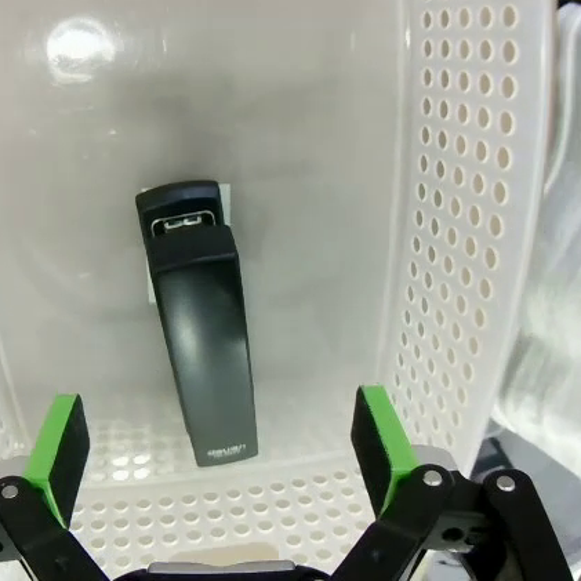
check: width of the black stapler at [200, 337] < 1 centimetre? nope
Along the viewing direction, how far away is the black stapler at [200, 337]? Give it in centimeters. approx. 17.0 centimetres
